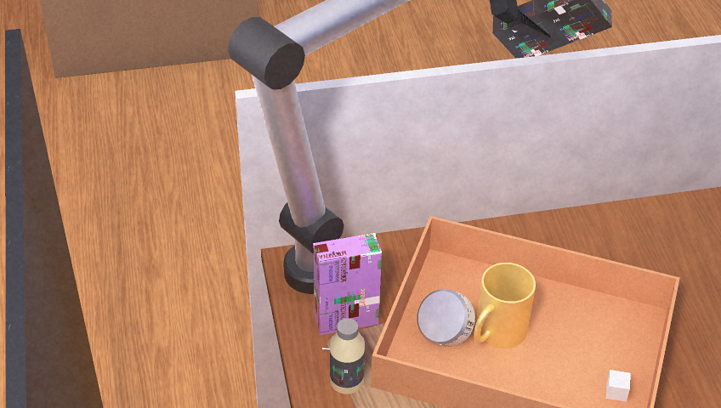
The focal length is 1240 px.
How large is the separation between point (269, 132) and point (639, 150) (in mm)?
846

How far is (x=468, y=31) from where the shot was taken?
12.131 ft

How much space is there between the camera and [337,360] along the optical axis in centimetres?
177.4

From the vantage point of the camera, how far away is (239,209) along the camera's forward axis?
10.341 ft

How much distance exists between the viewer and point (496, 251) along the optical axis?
1.983 meters

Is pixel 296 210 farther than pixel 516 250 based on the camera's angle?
No

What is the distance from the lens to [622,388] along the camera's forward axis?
180.1 centimetres

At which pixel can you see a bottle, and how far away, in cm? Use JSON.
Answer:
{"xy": [347, 358], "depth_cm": 176.4}

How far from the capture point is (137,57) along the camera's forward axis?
3.511 metres

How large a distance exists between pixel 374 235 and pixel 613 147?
62.8 cm

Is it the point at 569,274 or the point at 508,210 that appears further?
the point at 508,210

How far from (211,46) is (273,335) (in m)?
1.342

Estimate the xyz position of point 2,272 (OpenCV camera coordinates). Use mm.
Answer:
(-867, 166, 2987)

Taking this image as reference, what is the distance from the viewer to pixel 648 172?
7.585 feet

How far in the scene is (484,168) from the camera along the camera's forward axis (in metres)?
2.217

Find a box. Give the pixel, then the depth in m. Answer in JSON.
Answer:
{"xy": [555, 23], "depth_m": 2.054}

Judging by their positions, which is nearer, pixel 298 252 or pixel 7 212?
pixel 7 212

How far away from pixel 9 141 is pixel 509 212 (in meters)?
1.084

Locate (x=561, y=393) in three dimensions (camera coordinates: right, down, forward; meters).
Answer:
(0.298, 0.281, 1.828)
